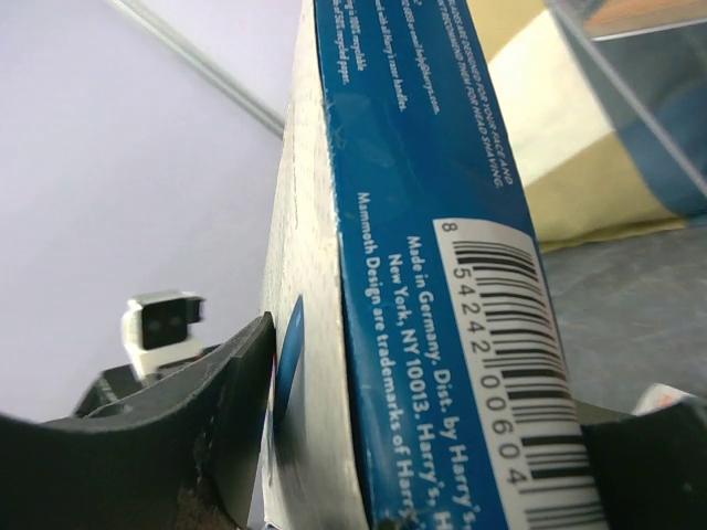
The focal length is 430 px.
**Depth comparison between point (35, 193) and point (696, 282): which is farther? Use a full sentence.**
From the camera's viewpoint, the farther of point (35, 193) and point (696, 282) is point (35, 193).

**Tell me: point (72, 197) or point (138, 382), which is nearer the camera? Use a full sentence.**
In this photo, of point (72, 197) and point (138, 382), the one closer to the camera is point (138, 382).

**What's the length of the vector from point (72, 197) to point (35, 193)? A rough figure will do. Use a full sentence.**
A straight line from point (72, 197) to point (35, 193) would be 54 mm long.

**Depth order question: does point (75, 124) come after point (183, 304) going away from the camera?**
yes

